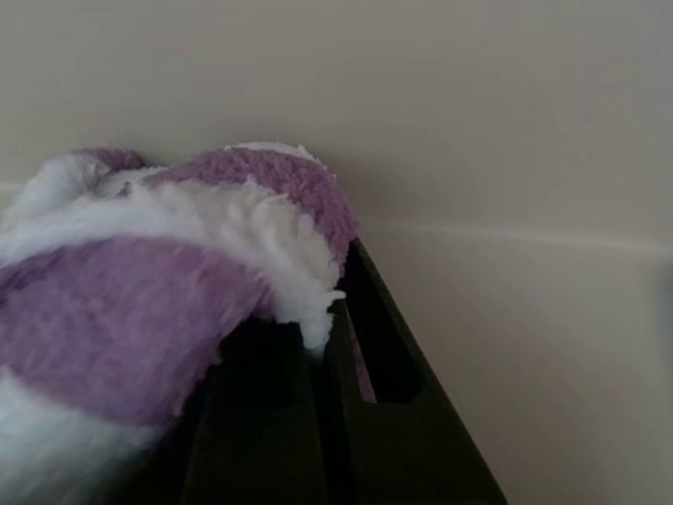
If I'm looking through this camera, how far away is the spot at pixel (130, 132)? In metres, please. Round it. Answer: That's 0.11 m.
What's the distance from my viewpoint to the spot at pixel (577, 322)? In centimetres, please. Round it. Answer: That's 11 cm.
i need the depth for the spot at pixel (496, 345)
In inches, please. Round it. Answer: The spot at pixel (496, 345) sits about 4 in away.
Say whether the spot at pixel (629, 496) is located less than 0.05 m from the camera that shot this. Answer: no
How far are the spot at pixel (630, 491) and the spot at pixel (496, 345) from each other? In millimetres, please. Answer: That's roughly 27 mm.
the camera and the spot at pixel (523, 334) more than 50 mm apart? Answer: yes
